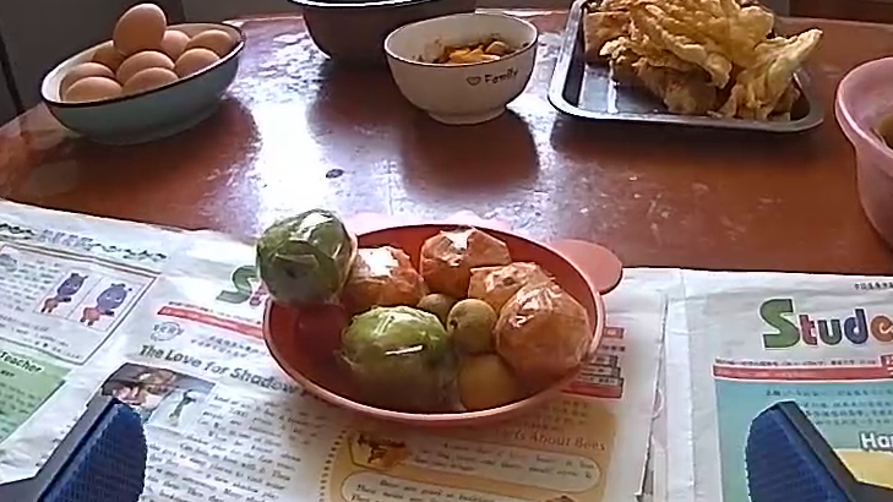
How far off is the orange plate near (320, 375) from whoever took this picture? Report lengths in inches. 13.0 inches
how far apart the white bowl near (456, 93) and the orange plate near (320, 375)
Report lengths in inches. 10.2 inches
Check whether the width of the white bowl near (456, 93) is under 6.3 inches. yep
What depth would a depth sensor at the camera report for the white bowl near (456, 93)? Report lengths in inches. 20.8 inches
